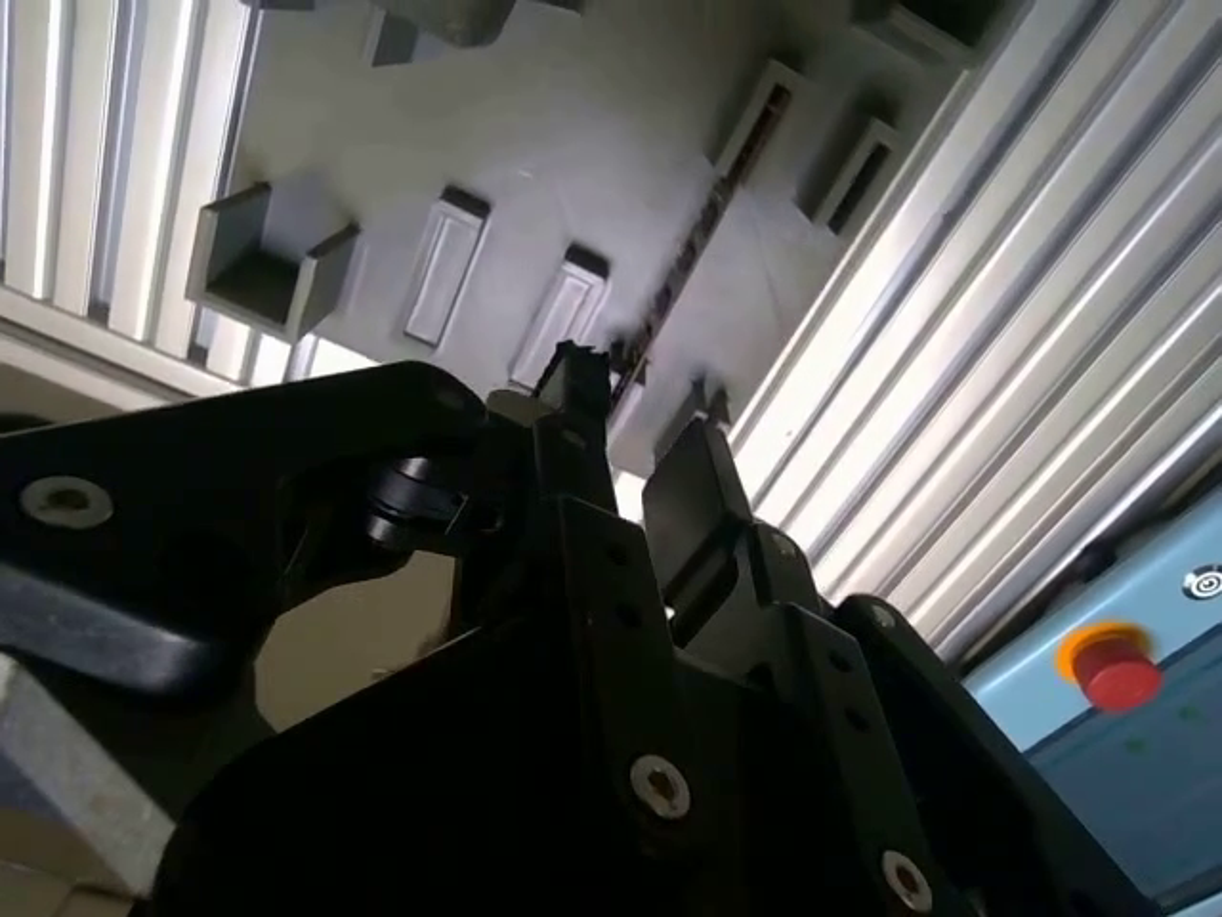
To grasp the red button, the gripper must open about 1 inch.
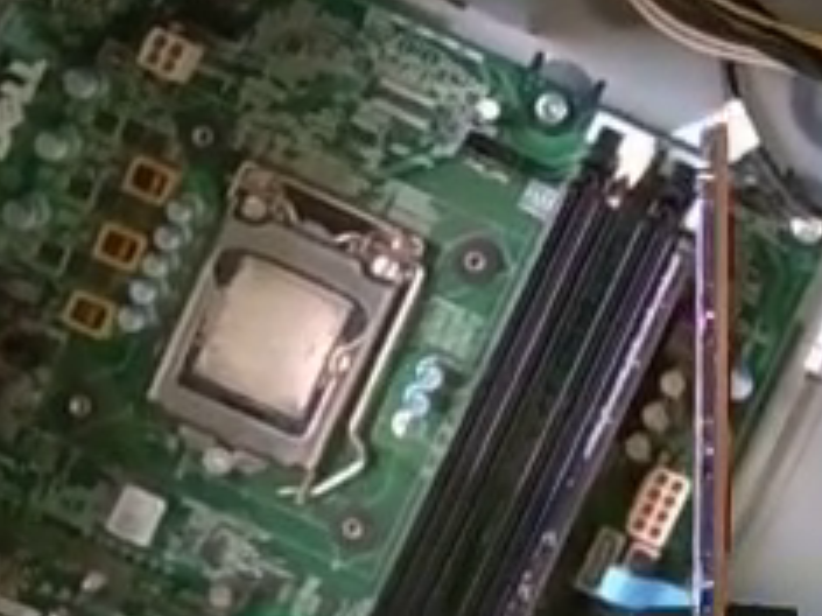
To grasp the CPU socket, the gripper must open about 2 inches.
